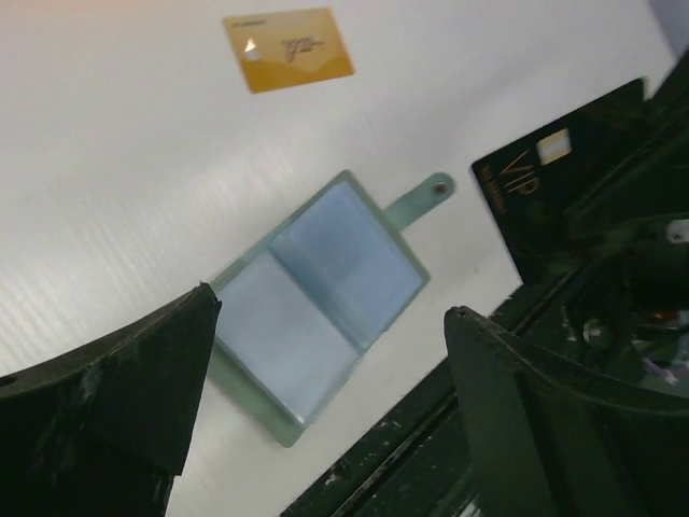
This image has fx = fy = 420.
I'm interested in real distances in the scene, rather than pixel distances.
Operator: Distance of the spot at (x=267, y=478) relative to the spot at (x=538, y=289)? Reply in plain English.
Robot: Straight-line distance, the spot at (x=538, y=289) to the spot at (x=267, y=478): 27 centimeters.
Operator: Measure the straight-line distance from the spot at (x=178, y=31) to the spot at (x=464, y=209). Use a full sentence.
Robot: Measured point to point, the spot at (x=178, y=31) and the spot at (x=464, y=209) are 24 centimeters apart.
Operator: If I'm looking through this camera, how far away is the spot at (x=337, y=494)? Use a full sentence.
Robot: The distance from the camera to the spot at (x=337, y=494) is 27 centimeters.
